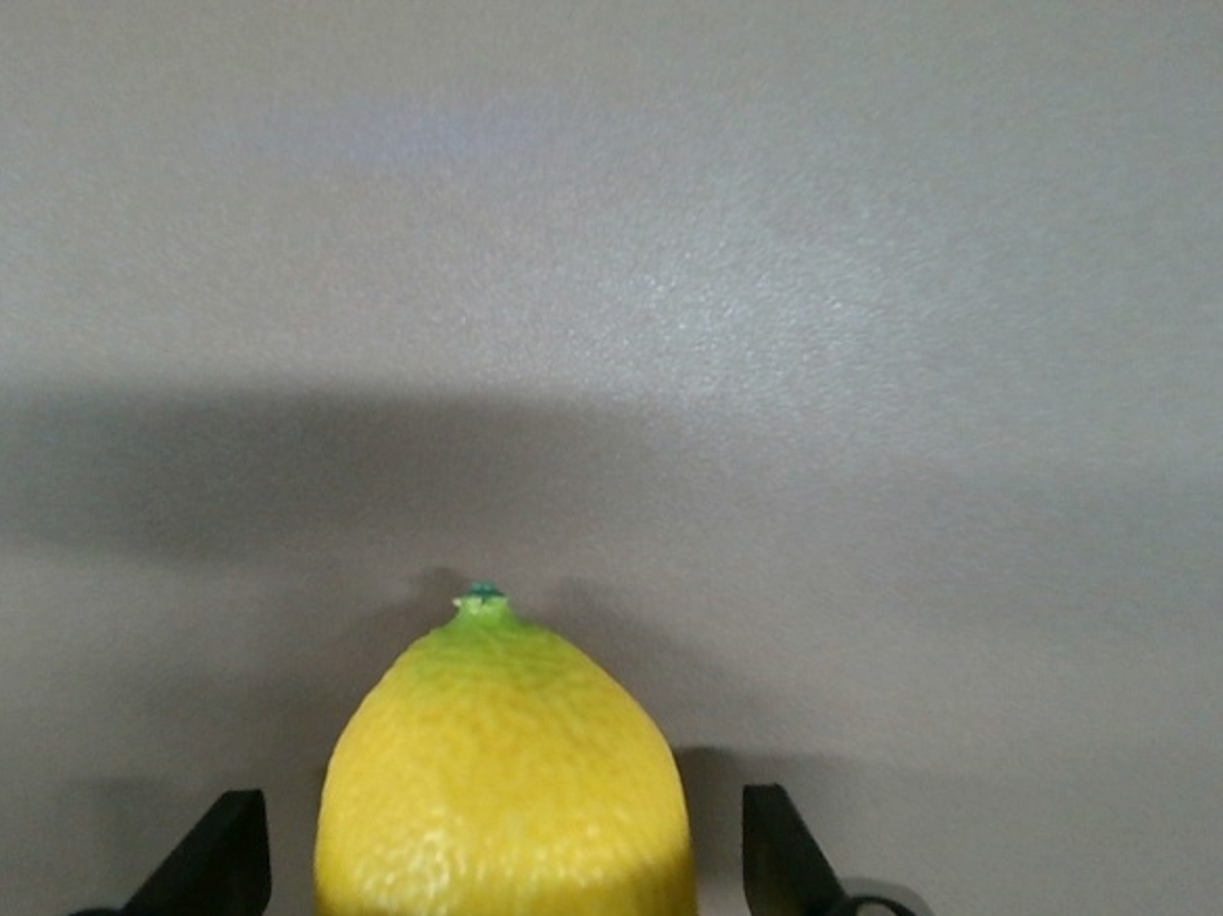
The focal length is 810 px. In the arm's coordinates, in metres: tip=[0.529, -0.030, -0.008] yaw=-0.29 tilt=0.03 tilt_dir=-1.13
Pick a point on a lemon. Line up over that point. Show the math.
Lemon: at (508, 814)
Where the gripper would land: (506, 798)
Error right in the image ~ 0.003 m
Error up in the image ~ 0.026 m
Image right, in the arm's axes = (cos(yaw), sin(yaw)) = (cos(-0.29), sin(-0.29)) = (0.958, -0.286)
Image up, in the arm's axes = (-sin(yaw), cos(yaw)) = (0.286, 0.958)
Move = error right * image right + error up * image up = 0.003 * (0.958, -0.286) + 0.026 * (0.286, 0.958) = (0.010, 0.024) m
Target = tip + move = (0.529, -0.030) + (0.010, 0.024) = (0.539, -0.006) m
Distance to move = sqrt(0.010**2 + 0.024**2) = 0.026 m
Lined up before moving (within 0.02 m)? 0.026 >= 0.02, so no
